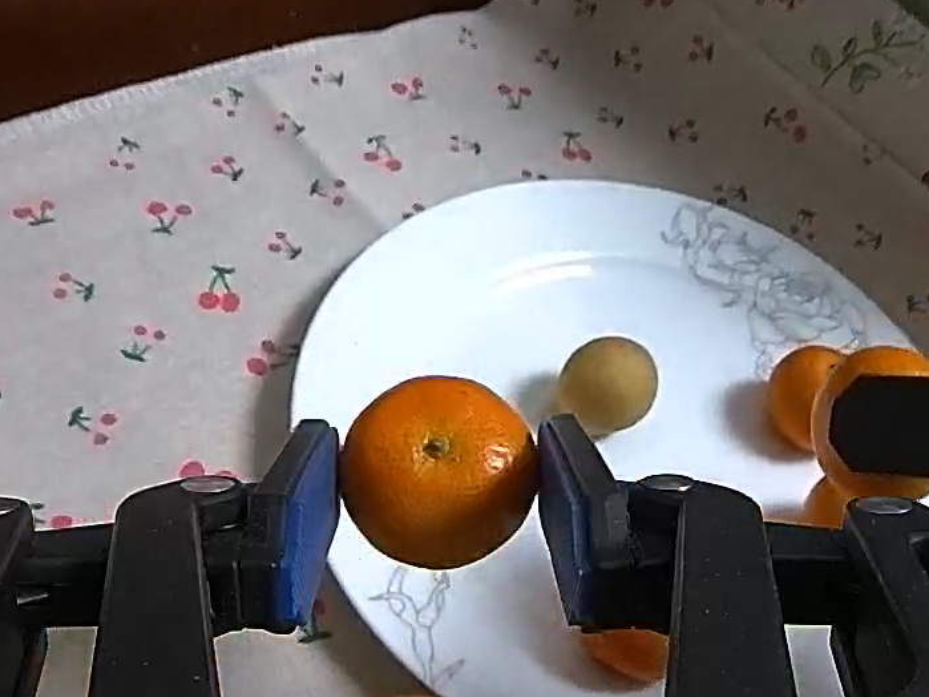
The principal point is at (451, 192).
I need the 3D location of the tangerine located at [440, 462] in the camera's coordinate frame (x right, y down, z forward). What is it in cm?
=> (-0.1, 3.8, 14.0)
